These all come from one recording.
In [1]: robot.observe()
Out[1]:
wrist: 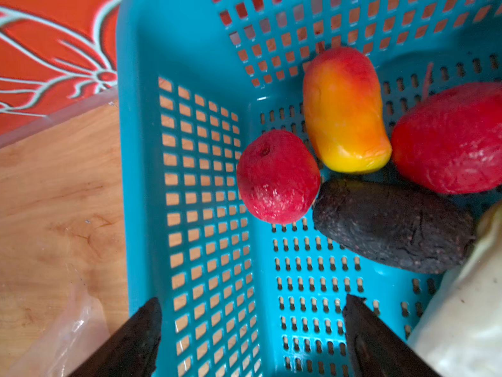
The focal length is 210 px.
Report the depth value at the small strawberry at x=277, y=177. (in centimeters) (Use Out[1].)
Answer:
13
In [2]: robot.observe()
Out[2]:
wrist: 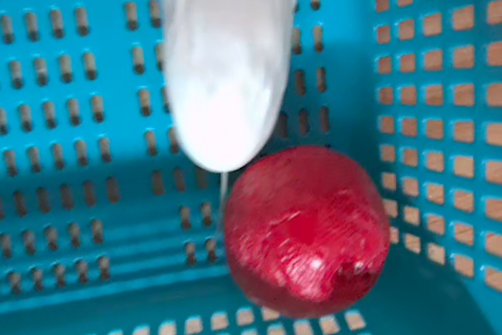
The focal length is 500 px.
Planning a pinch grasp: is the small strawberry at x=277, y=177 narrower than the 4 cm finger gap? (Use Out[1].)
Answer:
No.
